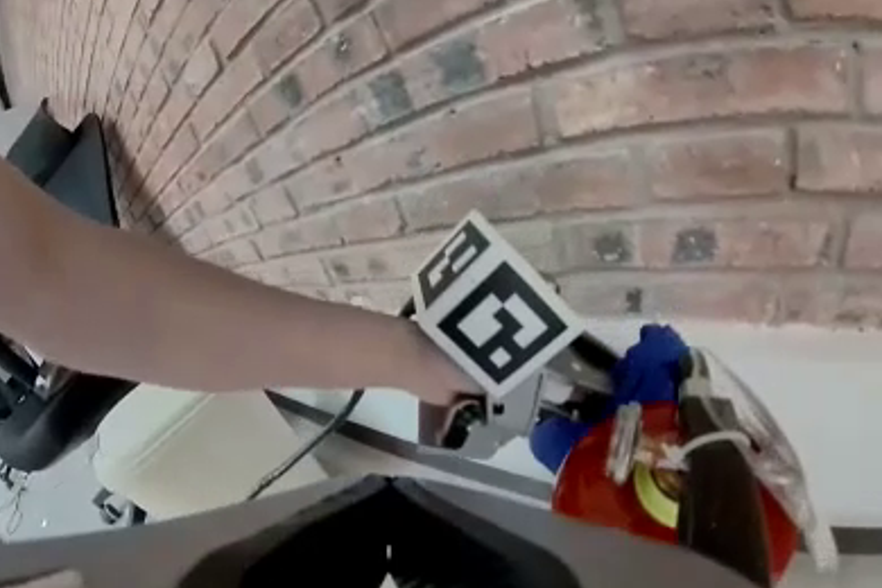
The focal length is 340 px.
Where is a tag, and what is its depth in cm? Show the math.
Location: (482, 299)
Opposite edges: (446, 353), (532, 267)
Size in pixels = sqrt((532 - 446)^2 + (353 - 267)^2) = 122 px
Physical size ≈ 6.5 cm
Depth = focal length * physical size / size in pixels = 340 * 6.5 / 122 = 18.1 cm
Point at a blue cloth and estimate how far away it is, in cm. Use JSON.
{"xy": [647, 367], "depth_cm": 20.7}
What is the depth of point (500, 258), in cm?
16.5
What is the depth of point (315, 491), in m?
0.092
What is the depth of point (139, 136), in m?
0.655
